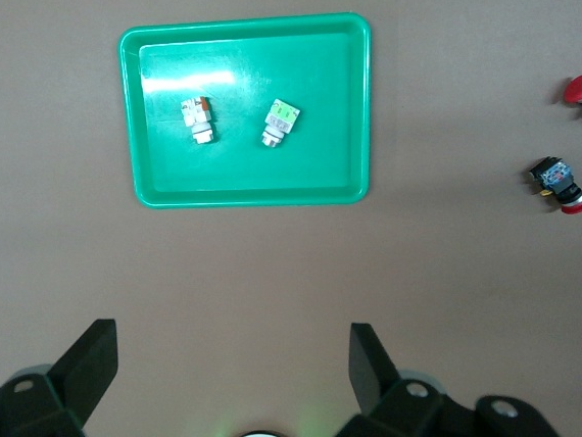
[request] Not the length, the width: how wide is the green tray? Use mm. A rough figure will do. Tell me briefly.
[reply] I'd estimate 337 mm.
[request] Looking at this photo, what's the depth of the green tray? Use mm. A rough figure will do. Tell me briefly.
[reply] About 544 mm from the camera.
